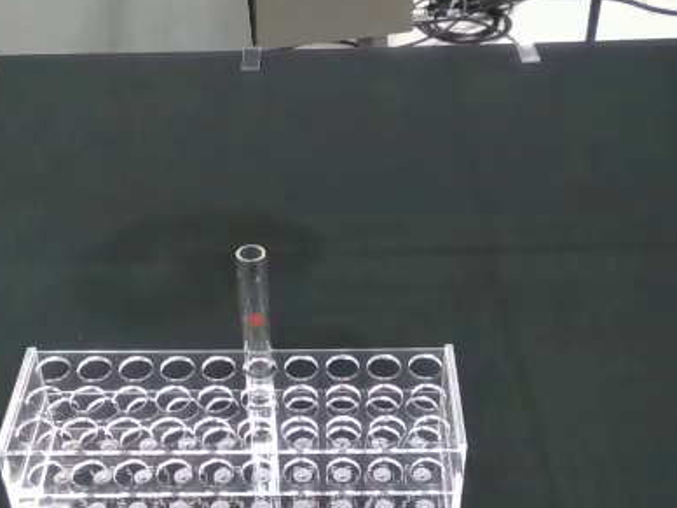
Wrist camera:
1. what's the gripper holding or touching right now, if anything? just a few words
nothing that i can see
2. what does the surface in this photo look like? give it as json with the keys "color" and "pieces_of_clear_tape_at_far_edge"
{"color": "dark grey-green", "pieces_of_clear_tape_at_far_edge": 2}
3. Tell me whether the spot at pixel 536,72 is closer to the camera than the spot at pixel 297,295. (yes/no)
no
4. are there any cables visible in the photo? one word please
yes
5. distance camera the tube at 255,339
Maybe 60.4 cm.
